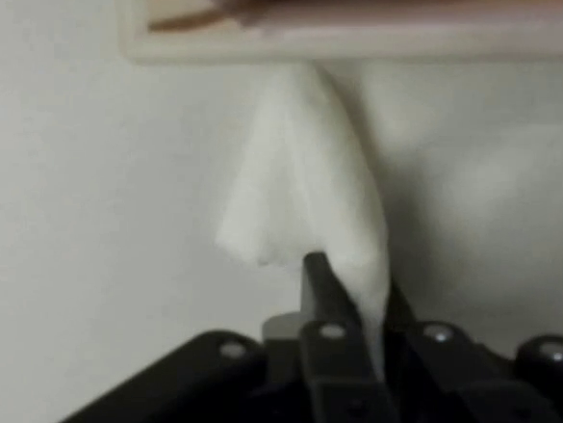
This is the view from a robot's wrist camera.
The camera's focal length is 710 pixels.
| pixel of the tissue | 326,182 |
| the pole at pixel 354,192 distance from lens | can't see any pole |
